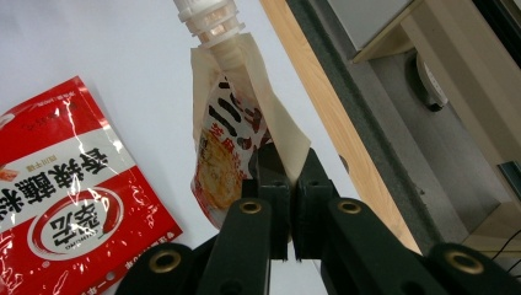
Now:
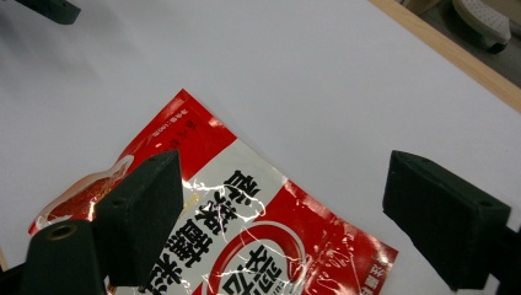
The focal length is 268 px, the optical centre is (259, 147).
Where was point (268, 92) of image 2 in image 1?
[155, 96]
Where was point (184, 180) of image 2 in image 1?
[49, 143]
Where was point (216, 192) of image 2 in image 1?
[72, 159]
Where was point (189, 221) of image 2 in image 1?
[42, 173]
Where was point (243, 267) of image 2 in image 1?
[73, 214]
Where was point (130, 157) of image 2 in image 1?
[12, 116]
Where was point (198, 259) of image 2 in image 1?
[39, 200]
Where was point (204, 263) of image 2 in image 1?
[43, 204]
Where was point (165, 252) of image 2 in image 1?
[14, 189]
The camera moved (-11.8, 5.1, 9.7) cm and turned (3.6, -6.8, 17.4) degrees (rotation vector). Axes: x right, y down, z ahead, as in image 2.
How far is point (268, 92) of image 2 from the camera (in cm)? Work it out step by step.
Same point in image 1: (155, 96)
Lens distortion: small
Corrected for the turn = (155, 96) rotated by (-3.6, 6.8, -17.4) degrees = (183, 142)
Parallax in x = 183 − 268 = -85 px
Pixels from centre = 183 − 259 = -76 px
Depth = (focal length × move right − pixels from centre × move ahead) / parallax = (268 × (-11.8) − (-76) × 9.7) / (-85) = (-3162.4 − (-737.2)) / (-85) = -2425.2 / (-85) = 28.5 cm
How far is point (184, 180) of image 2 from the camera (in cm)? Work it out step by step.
Same point in image 1: (49, 143)
Lens distortion: small
Corrected for the turn = (49, 143) rotated by (-3.6, 6.8, -17.4) degrees = (104, 213)
Parallax in x = 104 − 184 = -80 px
Pixels from centre = 104 − 259 = -155 px
Depth = (focal length × move right − pixels from centre × move ahead) / parallax = (268 × (-11.8) − (-155) × 9.7) / (-80) = (-3162.4 − (-1503.5)) / (-80) = -1658.9 / (-80) = 20.7 cm
